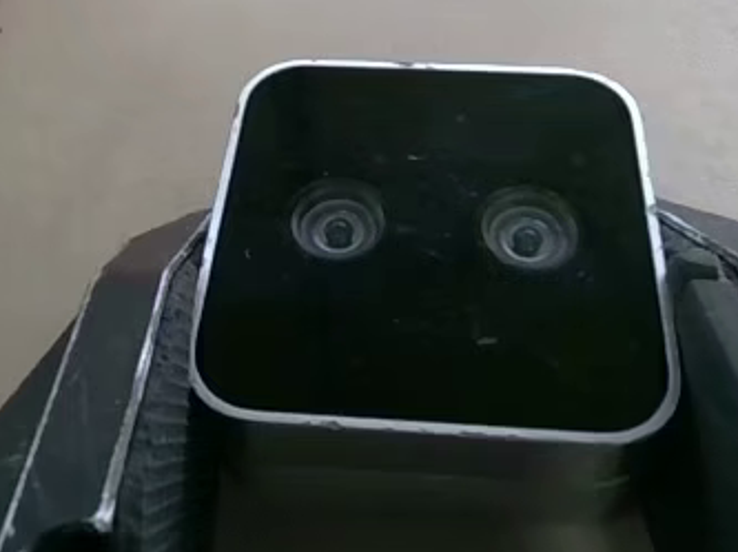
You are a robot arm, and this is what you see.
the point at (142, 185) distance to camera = 4.5 inches
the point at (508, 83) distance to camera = 3.5 inches
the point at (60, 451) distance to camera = 2.5 inches
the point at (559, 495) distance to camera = 3.2 inches
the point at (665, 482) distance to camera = 3.0 inches
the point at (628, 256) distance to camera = 3.2 inches
